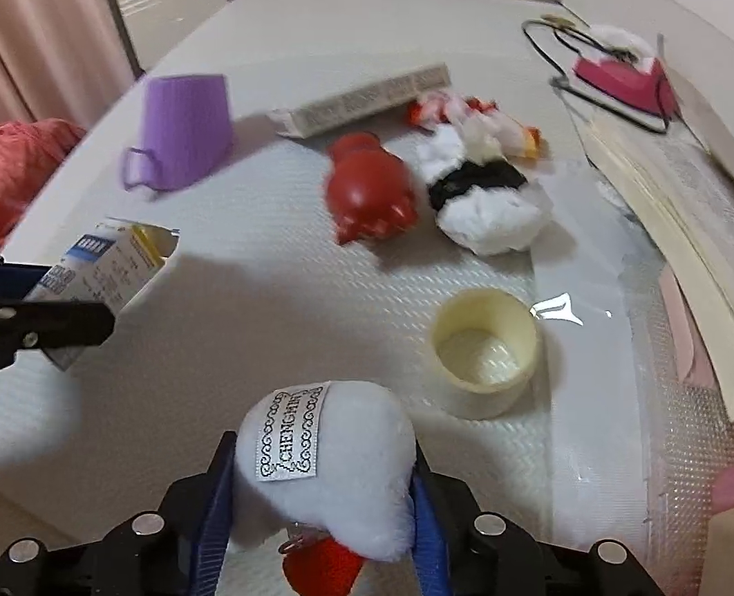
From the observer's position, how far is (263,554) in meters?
0.121

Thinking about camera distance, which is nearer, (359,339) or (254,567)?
(254,567)

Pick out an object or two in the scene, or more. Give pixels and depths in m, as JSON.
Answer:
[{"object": "cream tape roll", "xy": [486, 346], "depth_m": 0.160}, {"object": "white plush toy", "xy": [356, 442], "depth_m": 0.094}]

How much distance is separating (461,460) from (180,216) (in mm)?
200

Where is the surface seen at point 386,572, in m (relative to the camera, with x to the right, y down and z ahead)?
(0.009, 0.086, 0.115)

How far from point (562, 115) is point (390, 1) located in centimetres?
37.8

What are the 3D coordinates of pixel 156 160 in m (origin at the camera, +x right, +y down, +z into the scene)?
(-0.130, -0.091, 0.238)

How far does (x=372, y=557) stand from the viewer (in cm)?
8.3

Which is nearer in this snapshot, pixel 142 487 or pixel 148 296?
pixel 142 487

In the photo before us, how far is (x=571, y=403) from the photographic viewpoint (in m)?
0.143

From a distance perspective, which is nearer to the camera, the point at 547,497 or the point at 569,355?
the point at 547,497

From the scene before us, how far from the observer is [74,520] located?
126 millimetres

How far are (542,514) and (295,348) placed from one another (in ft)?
0.373

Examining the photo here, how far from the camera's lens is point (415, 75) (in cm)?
24.5

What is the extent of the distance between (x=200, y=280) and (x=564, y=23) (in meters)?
0.549

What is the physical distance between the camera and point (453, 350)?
0.158 m

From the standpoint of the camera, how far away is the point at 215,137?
0.250 metres

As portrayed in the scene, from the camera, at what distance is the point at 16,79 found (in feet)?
3.521
